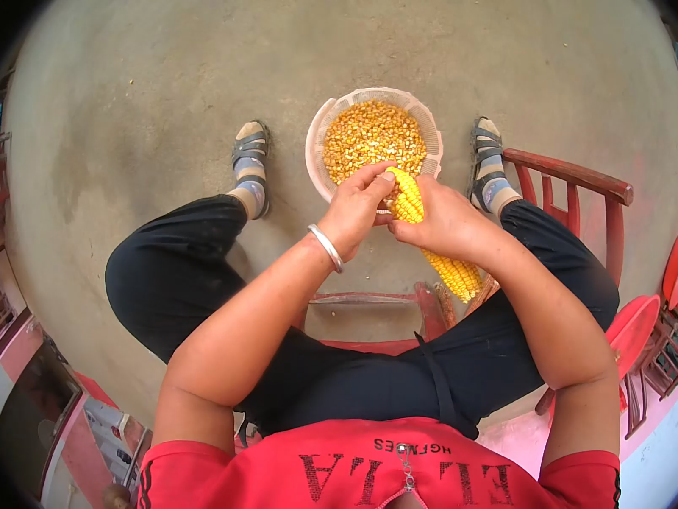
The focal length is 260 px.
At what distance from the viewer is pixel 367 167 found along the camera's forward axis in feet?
1.018

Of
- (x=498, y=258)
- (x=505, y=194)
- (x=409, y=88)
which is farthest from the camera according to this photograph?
(x=409, y=88)

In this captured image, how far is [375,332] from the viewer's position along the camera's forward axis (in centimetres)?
82.6

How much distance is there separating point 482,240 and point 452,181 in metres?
0.443

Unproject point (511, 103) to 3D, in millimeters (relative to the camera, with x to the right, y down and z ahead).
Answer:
(448, -405, 487)

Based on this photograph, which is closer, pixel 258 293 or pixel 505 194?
pixel 258 293

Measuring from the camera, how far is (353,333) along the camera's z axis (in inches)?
32.29

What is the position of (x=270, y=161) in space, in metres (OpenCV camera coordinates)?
(-0.172, -0.233, 0.607)

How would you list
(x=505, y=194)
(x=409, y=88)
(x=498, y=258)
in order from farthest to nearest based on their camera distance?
1. (x=409, y=88)
2. (x=505, y=194)
3. (x=498, y=258)

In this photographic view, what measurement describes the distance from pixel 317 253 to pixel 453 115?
0.541 metres

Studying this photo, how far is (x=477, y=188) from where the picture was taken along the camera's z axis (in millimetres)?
553

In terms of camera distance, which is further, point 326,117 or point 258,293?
point 326,117

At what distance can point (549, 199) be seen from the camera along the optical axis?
0.437 metres

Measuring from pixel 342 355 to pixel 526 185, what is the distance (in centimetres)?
61.7

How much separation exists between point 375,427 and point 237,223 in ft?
1.236

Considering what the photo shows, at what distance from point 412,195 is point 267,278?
186mm

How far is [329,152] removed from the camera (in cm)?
55.8

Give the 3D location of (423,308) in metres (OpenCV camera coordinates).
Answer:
(0.211, 0.134, 0.621)

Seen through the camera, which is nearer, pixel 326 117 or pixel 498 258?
pixel 498 258

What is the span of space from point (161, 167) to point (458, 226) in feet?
2.536

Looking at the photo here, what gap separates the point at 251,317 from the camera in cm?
22.7

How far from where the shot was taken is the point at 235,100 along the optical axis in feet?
1.742

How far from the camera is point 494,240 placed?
0.702 ft
